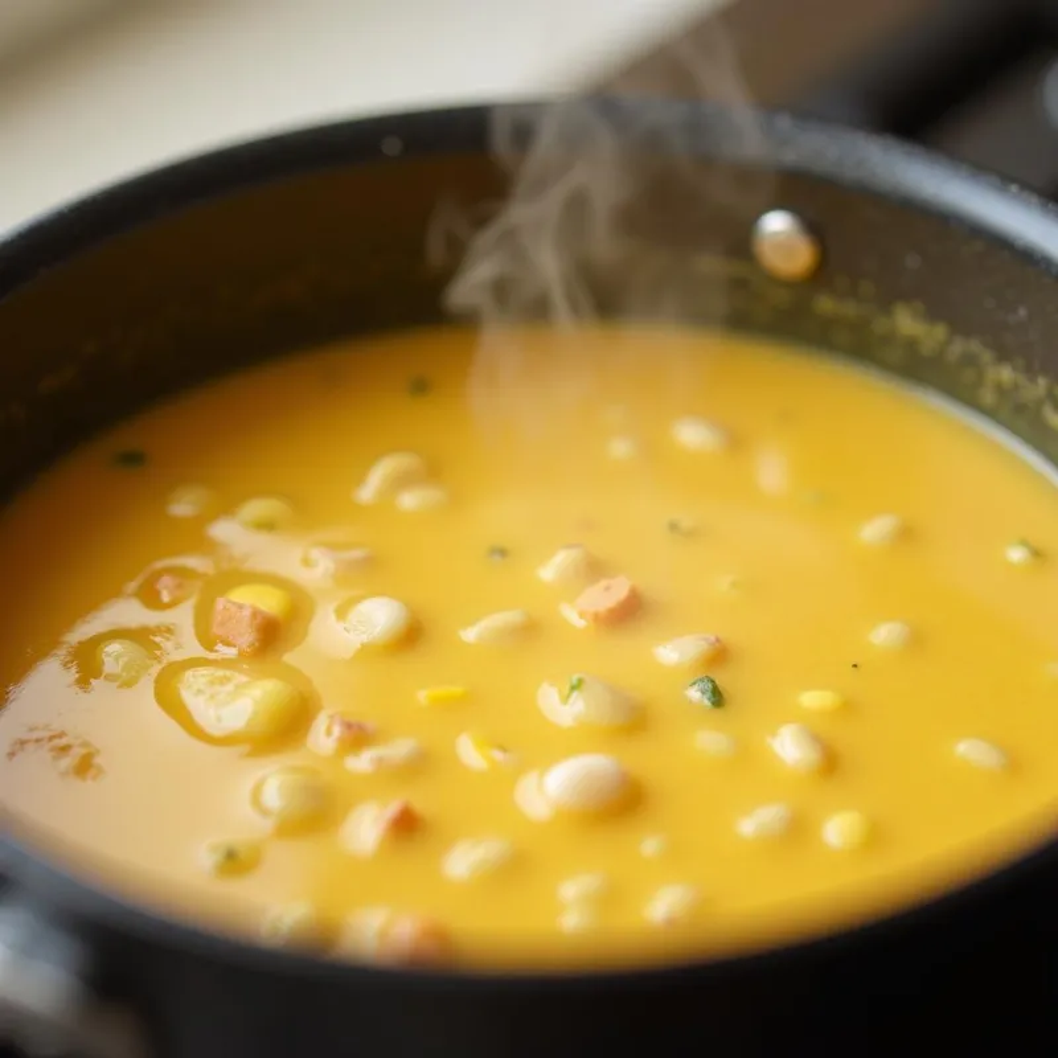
[INFO] the diced carrot near (413, 942) range from camera: 326mm
[INFO] distance camera to the yellow corn kernel on rim near (263, 599): 386mm
[INFO] dist the diced carrot near (413, 942) to the yellow corn kernel on rim near (263, 599): 78mm
[INFO] the spot at pixel (259, 381) camera distance: 446mm
